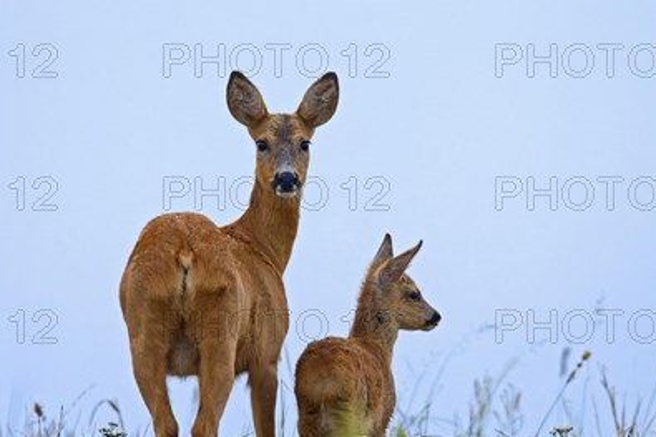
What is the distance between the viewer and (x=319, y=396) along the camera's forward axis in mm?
20196

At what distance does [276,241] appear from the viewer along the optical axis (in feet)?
73.7

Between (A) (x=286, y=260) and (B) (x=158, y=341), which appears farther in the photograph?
(A) (x=286, y=260)

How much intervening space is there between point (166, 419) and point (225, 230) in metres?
3.52

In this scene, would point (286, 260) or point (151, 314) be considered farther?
point (286, 260)

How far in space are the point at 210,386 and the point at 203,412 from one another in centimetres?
18

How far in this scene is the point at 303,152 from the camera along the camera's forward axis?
2289 centimetres

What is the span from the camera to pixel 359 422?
65.3 ft

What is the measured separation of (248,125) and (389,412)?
8.92 feet

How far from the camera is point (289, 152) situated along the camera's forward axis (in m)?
22.6

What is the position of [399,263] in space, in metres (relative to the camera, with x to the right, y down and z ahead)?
(0.53, 0.34, 23.23)

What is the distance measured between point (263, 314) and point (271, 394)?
60cm

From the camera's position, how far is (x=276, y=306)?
21199mm

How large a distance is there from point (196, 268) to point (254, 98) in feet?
14.3

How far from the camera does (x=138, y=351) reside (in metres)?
19.2

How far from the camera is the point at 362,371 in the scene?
2074 centimetres

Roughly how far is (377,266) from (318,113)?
1333 mm

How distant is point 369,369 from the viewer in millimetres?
21166

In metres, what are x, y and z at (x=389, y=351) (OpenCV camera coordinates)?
(0.46, 1.00, 23.31)

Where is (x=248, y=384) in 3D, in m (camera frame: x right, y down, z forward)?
(-0.53, 1.10, 20.66)
